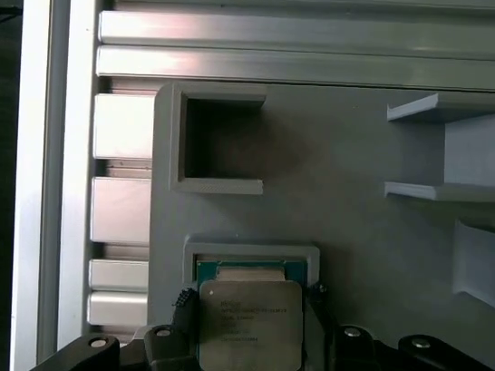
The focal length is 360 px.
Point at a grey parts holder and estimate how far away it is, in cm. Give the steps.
Pixel: (479, 165)
Edge pixels: (451, 200), (454, 93)
Size in pixels = √((454 - 451)² + (200 - 93)²) = 107 px
Actual size ≈ 3.9 cm
Distance = focal length · actual size / size in pixels = 360 · 3.9 / 107 = 13.1 cm
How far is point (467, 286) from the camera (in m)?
0.160
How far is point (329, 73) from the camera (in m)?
0.172
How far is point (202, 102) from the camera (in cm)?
13.7
